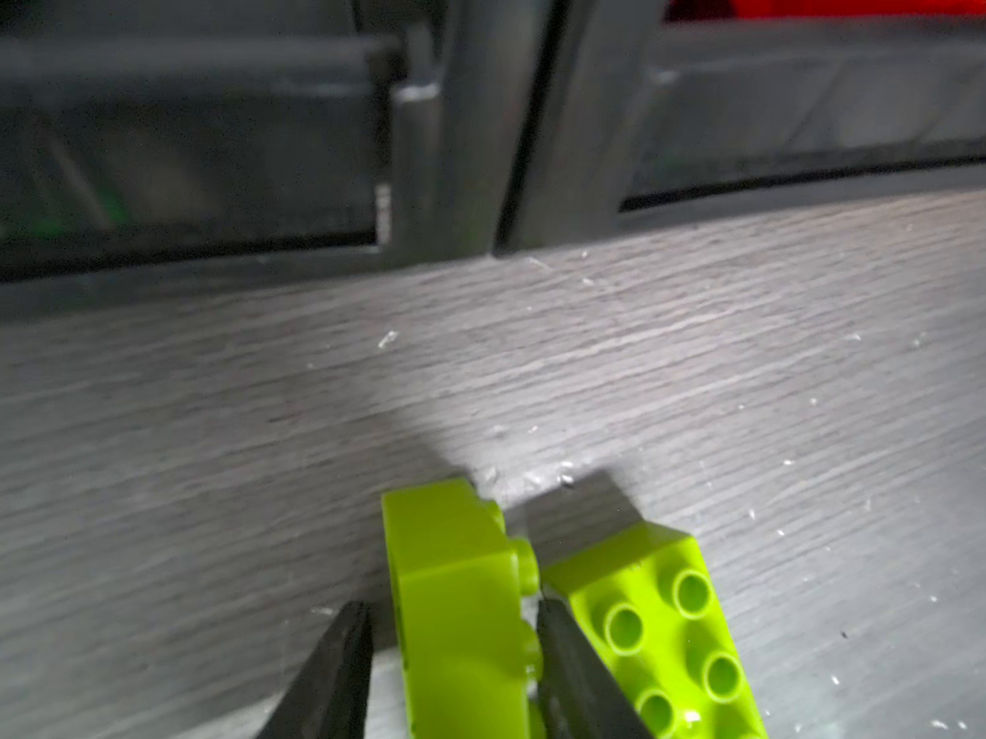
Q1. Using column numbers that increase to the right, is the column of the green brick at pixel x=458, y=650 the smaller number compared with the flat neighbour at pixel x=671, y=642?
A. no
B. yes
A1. B

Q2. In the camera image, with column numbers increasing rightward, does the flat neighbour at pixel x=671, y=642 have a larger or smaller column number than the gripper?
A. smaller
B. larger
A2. B

